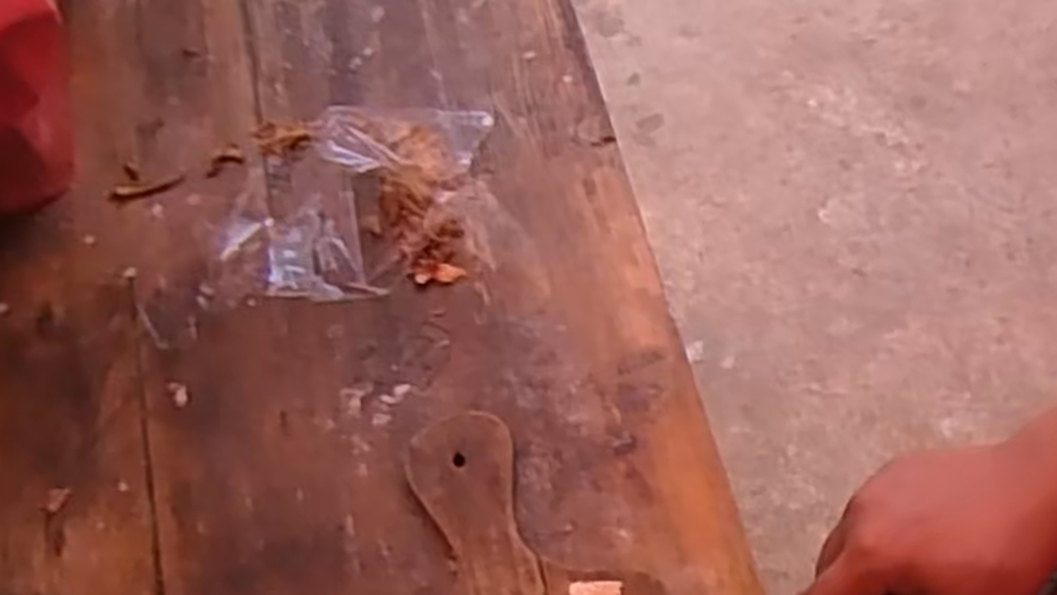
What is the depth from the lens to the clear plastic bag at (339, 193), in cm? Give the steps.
Opposite edges: (220, 244), (470, 244)
Physical size across the view ≈ 15.7 cm
Size in the image = 470 − 220 = 250 px
Focal length ≈ 980 px
Distance from the camera = focal length × physical size / size in the image = 980 × 15.7 / 250 = 61.5 cm
